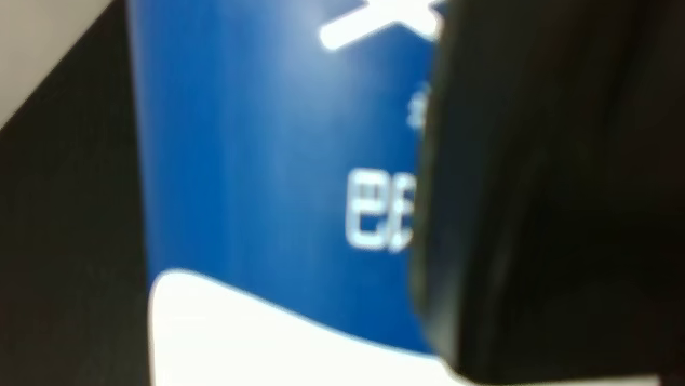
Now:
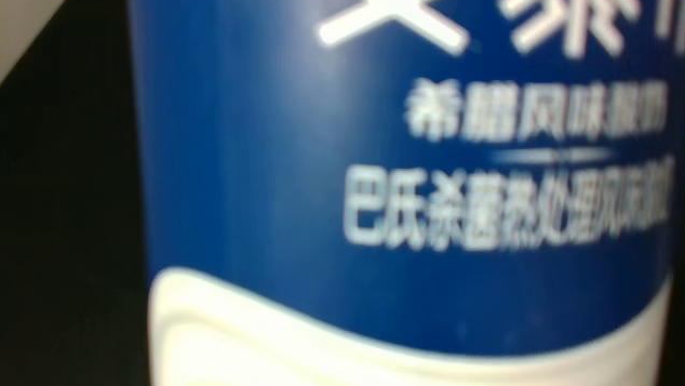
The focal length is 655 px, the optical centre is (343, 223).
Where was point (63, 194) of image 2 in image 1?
[69, 201]
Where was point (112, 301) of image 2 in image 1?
[108, 290]
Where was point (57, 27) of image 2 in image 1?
[70, 64]
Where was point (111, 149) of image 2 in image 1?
[113, 165]
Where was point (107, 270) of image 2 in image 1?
[105, 265]
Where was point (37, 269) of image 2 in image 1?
[44, 264]
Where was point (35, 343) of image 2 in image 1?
[39, 325]
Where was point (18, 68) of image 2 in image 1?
[35, 97]
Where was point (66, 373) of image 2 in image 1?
[66, 350]
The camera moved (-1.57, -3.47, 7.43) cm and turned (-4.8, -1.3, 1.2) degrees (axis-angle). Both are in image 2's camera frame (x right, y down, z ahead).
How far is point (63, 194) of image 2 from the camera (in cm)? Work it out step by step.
Same point in image 1: (69, 201)
Lens distortion: small
With the camera's turn undone = (69, 201) rotated by (4.8, 1.3, -1.2) degrees = (84, 152)
Parallax in y = 152 - 194 = -42 px
Pixels from centre = 152 - 223 = -71 px
Depth = (focal length * move down - pixels from centre * move ahead) / parallax = (655 * (-3.47) - (-71) * 7.43) / (-42) = (-2272.85 - (-527.53)) / (-42) = -1745.32 / (-42) = 41.6 cm
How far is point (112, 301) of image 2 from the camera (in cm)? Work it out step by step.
Same point in image 1: (108, 290)
Lens distortion: small
With the camera's turn undone = (108, 290) rotated by (4.8, 1.3, -1.2) degrees = (127, 239)
Parallax in y = 239 - 301 = -62 px
Pixels from centre = 239 - 223 = 16 px
Depth = (focal length * move down - pixels from centre * move ahead) / parallax = (655 * (-3.47) - 16 * 7.43) / (-62) = (-2272.85 - 118.88) / (-62) = -2391.73 / (-62) = 38.6 cm
